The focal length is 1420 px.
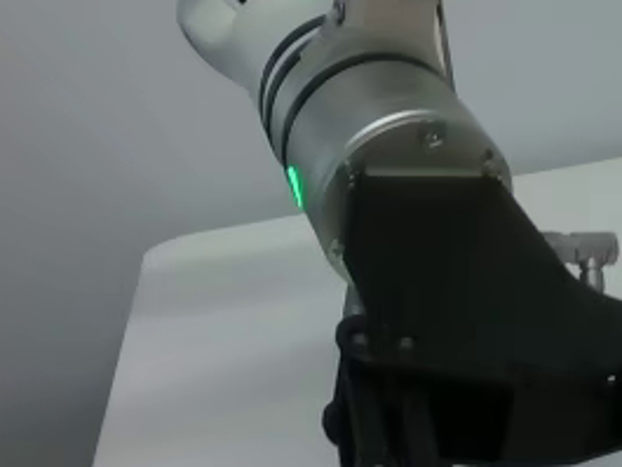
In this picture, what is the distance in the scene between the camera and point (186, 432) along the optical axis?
0.598m

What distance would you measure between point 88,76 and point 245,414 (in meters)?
0.310

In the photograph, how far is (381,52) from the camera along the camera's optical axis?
456mm

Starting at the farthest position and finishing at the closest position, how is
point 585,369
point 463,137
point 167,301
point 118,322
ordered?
point 118,322 > point 167,301 > point 463,137 > point 585,369

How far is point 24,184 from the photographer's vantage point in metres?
0.866

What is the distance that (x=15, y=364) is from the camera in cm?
90.3

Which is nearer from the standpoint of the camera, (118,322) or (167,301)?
(167,301)

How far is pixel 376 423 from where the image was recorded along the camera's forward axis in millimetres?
331

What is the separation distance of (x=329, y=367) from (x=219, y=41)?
0.168m

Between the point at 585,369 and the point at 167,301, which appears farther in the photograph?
the point at 167,301

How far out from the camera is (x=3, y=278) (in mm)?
885

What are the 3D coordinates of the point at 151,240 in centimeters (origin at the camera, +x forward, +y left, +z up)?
(88.2, 9.6, -0.4)

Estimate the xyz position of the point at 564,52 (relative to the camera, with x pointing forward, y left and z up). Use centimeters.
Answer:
(85.5, -15.4, 11.0)

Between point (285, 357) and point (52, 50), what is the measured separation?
0.280m

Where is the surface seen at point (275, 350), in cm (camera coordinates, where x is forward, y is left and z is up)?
(66.7, 1.6, -5.4)

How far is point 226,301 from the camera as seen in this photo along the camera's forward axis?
0.749 metres

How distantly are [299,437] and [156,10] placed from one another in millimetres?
347

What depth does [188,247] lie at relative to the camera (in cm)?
85.5

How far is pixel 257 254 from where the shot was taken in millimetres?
816

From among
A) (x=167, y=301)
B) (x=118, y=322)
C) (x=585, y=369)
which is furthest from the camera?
(x=118, y=322)

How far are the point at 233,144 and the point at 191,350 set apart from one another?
0.206m

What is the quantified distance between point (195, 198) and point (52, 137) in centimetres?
9.1
